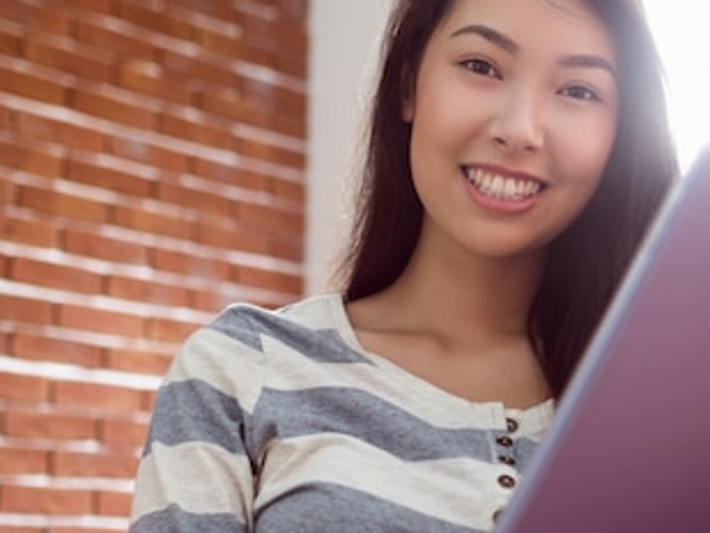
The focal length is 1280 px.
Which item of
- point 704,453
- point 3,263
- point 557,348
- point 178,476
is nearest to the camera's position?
point 704,453

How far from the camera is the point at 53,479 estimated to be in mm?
2684

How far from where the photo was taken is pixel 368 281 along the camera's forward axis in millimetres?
1155

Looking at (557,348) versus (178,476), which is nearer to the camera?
(178,476)

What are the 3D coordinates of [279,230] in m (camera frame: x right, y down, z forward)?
(-0.19, -0.09, 3.30)

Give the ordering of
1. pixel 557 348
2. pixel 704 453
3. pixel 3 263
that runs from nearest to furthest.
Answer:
pixel 704 453
pixel 557 348
pixel 3 263

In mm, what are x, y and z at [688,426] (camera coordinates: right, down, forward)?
(152, 73, 573)

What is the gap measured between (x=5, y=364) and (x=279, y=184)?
946 mm

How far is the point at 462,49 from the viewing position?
1.02 meters

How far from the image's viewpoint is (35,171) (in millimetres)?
2773

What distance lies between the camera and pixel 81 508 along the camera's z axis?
2.72 m

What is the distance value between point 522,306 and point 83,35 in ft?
6.71

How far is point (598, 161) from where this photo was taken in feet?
3.31

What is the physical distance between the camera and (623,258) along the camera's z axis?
1093 mm

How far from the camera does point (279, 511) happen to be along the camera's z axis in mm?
874

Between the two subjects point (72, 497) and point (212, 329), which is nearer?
point (212, 329)

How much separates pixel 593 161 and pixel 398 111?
0.25m

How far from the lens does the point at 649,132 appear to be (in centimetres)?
106

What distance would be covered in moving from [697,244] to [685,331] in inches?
1.7

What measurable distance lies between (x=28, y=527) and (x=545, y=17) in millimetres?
1954

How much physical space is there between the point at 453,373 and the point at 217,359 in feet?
0.64

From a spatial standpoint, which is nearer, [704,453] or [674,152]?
[704,453]

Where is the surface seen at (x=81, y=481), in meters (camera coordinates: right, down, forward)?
(-0.58, 0.46, 2.73)
